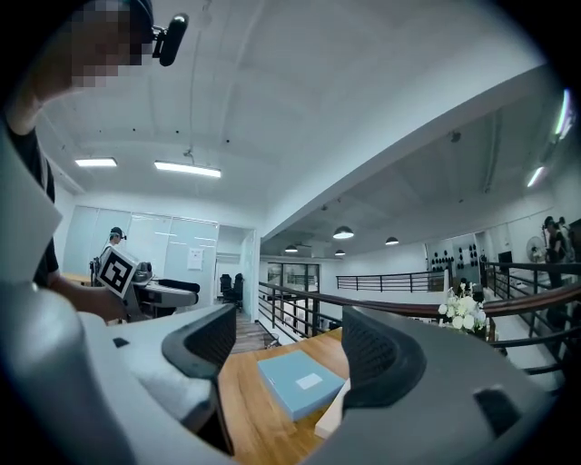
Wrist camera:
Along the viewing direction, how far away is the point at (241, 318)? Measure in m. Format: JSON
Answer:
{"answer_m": 3.21}
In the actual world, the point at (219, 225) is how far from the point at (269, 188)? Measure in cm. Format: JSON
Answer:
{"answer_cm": 161}
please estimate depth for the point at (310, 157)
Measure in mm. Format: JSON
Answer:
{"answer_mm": 1790}
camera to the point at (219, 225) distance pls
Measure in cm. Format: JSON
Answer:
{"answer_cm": 305}
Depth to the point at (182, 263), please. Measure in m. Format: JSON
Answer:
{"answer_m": 2.47}
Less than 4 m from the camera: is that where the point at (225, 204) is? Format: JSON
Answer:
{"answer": true}
